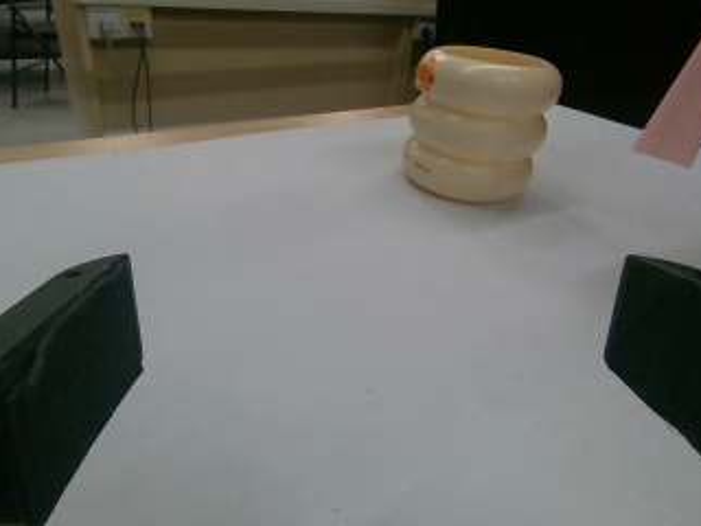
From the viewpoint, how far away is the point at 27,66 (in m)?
3.212

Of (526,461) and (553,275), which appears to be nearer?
(526,461)

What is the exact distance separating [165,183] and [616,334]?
31.7 cm

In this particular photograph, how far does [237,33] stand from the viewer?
1491mm

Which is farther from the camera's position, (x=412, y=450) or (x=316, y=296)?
(x=316, y=296)

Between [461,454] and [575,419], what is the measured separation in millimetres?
55

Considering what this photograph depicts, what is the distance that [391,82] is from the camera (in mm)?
1899

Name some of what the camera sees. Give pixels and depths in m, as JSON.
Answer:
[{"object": "container", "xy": [480, 123], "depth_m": 0.335}]

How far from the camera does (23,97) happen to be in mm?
2757

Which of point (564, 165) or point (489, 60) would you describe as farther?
point (564, 165)

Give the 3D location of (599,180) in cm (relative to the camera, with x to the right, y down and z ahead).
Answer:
(22.1, -7.4, 43.7)

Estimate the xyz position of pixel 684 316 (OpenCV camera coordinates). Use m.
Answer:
(0.056, 0.009, 0.083)

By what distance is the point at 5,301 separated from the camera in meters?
0.211

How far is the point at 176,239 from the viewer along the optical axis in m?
0.276

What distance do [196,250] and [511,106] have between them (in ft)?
0.743

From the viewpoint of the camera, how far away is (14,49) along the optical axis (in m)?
2.702

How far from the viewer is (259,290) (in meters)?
0.245

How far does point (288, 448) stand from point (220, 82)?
157.7 centimetres
